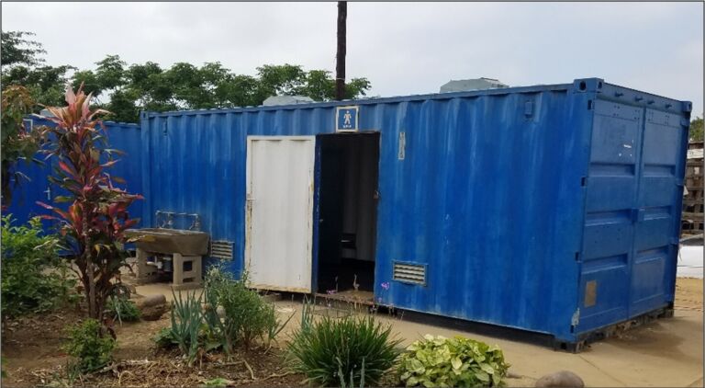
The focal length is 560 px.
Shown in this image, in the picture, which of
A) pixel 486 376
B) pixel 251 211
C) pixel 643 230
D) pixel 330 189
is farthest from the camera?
pixel 330 189

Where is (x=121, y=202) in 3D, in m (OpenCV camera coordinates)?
(-1.93, 0.07, 4.69)

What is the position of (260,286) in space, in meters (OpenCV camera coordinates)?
(-1.25, 1.25, 7.61)

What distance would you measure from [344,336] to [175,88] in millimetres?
17129

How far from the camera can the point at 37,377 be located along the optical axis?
4.31 m

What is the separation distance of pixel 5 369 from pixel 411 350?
3.23m

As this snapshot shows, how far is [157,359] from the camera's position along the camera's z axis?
4.61 m

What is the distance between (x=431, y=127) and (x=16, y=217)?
6771 millimetres

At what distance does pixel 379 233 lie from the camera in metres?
6.70

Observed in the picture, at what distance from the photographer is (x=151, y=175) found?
9031mm

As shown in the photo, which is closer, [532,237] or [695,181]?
[532,237]

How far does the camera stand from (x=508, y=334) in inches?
227

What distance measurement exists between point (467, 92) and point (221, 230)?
4.11m

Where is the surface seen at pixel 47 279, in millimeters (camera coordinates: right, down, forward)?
(-2795, 786, 5137)

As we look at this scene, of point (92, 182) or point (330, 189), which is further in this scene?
point (330, 189)

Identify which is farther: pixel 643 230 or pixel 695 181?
pixel 695 181

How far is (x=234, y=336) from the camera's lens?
187 inches

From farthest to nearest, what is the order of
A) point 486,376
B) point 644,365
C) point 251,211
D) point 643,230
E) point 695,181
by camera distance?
point 695,181
point 251,211
point 643,230
point 644,365
point 486,376

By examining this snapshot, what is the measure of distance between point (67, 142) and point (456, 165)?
3.78 meters

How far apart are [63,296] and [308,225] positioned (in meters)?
2.97

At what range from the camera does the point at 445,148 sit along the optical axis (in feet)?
20.2

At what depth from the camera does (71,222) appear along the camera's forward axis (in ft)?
15.3

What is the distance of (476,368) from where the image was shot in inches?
163
